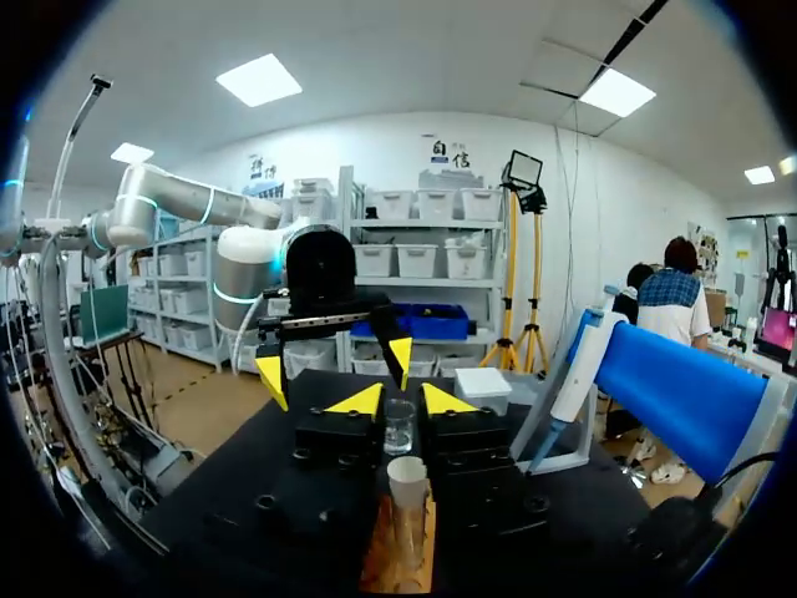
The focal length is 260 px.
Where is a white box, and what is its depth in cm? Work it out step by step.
Location: (416, 258)
Endpoints: (399, 261), (433, 261)
Apparent size = 433 - 399 = 34 px
True size ≈ 24.5 cm
Depth = focal length × true size / apparent size = 260 × 24.5 / 34 = 187.4 cm
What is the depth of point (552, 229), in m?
2.194
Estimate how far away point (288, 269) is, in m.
0.232
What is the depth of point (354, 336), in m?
1.902
